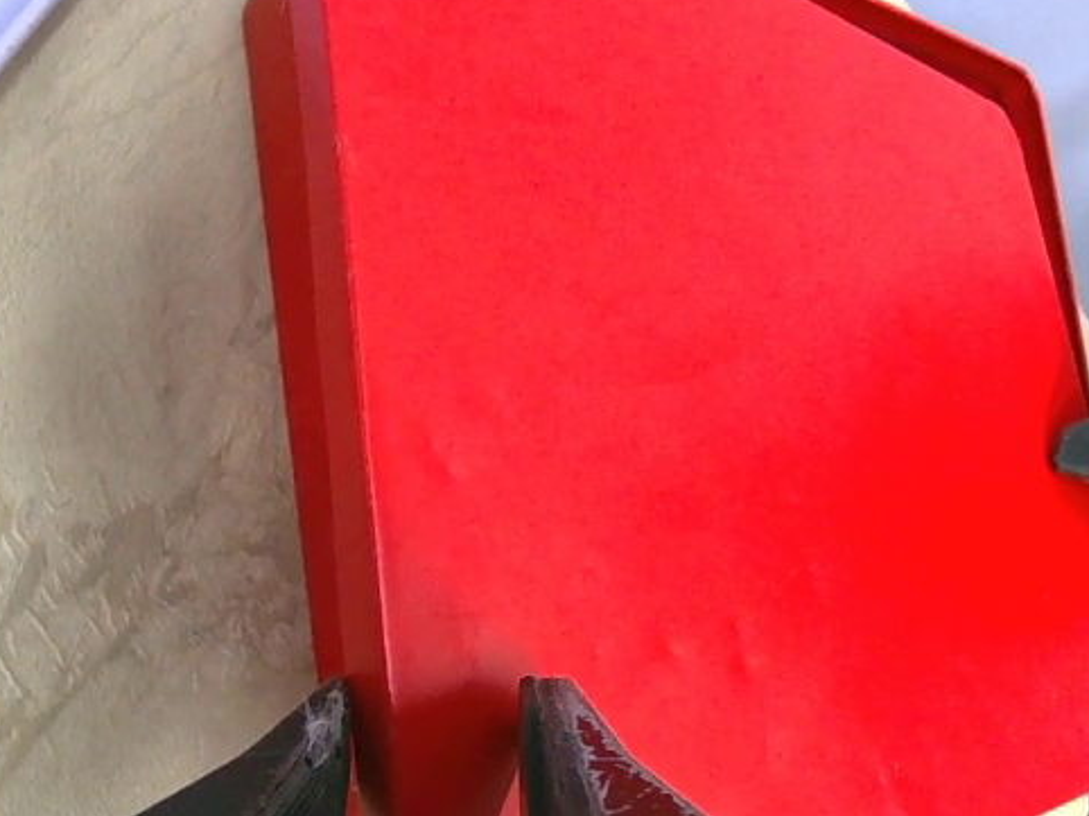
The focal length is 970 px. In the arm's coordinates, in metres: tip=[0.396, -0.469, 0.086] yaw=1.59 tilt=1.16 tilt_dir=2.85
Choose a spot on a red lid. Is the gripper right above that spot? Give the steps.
Red lid: pixel (674, 283)
Spot straight below the gripper: (456, 700)
Error right in the picture ≈ 0.040 m
Error up in the picture ≈ 0.077 m
Picture right, in the arm's axes = (cos(yaw), sin(yaw)) = (cos(1.59), sin(1.59)) = (-0.019, 1.000)
Picture up, in the arm's axes = (-sin(yaw), cos(yaw)) = (-1.000, -0.019)
Move = error right · picture right + error up · picture up = 0.040 · (-0.019, 1.000) + 0.077 · (-1.000, -0.019) = (-0.078, 0.039) m
Target = tip + move = (0.396, -0.469) + (-0.078, 0.039) = (0.318, -0.430) m
Length of the move = √((-0.078)² + 0.039²) = 0.087 m
Lined up (within 0.02 m)? 0.087 ≥ 0.02, so no
